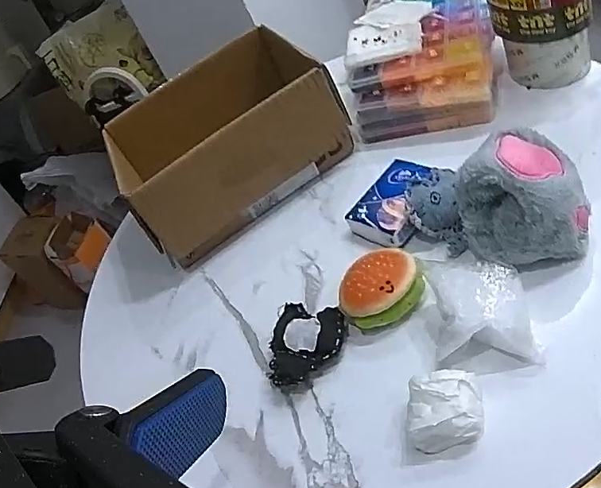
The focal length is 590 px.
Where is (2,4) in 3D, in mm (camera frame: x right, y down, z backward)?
(-1214, -908, -1993)

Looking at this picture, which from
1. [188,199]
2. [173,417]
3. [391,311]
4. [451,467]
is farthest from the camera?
[188,199]

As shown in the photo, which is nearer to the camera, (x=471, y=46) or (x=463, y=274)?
(x=463, y=274)

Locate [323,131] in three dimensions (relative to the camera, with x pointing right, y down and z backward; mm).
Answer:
(19, -99, -520)

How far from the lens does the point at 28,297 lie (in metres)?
1.899

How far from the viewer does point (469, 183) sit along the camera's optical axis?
1.262 ft

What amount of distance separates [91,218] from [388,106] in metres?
1.203

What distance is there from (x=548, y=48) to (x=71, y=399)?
5.014 ft

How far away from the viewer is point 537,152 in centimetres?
36.8

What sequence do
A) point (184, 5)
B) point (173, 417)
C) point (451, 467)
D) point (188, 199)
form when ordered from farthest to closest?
1. point (184, 5)
2. point (188, 199)
3. point (451, 467)
4. point (173, 417)

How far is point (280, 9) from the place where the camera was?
4.185ft

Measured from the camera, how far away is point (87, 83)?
1.267 m

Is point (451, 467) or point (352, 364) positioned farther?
point (352, 364)

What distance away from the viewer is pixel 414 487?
0.327 m

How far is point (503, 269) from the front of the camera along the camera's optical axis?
1.169ft

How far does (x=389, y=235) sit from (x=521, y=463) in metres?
0.201

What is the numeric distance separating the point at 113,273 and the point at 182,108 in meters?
0.187

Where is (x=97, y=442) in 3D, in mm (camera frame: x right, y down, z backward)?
(-32, 30, -83)

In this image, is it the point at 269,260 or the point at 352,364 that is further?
the point at 269,260

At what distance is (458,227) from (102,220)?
1397mm

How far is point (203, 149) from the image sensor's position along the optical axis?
0.485m

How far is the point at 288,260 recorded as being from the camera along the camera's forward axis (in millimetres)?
500
